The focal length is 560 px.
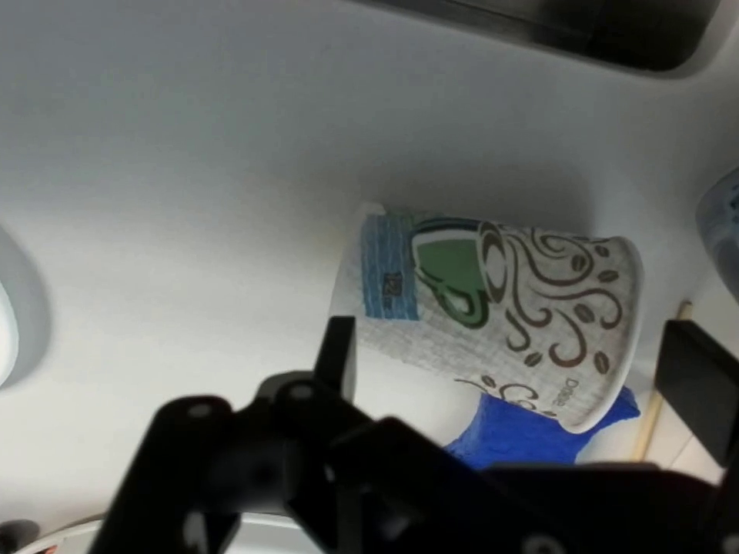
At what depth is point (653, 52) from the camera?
0.23 meters

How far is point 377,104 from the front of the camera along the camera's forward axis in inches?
9.51

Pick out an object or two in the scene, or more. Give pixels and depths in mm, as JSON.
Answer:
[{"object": "sponge", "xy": [512, 435], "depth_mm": 308}]

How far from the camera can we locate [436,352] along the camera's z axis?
22.0 centimetres

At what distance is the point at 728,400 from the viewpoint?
123 mm

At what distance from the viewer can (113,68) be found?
240mm

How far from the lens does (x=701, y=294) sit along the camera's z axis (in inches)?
11.06

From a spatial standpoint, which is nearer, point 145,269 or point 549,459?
point 145,269

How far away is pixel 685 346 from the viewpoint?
142mm

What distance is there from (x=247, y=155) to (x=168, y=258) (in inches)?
2.80

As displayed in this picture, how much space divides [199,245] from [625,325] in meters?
0.20

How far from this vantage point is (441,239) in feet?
0.72

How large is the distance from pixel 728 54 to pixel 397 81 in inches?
5.29

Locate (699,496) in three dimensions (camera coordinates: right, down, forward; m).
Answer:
(0.052, 0.035, 0.086)

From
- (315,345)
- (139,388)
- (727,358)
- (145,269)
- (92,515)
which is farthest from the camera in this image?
(92,515)

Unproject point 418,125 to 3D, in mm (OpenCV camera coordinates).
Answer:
(21, -66, 246)

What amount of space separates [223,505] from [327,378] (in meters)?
0.03

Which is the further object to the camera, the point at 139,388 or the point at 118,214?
the point at 139,388
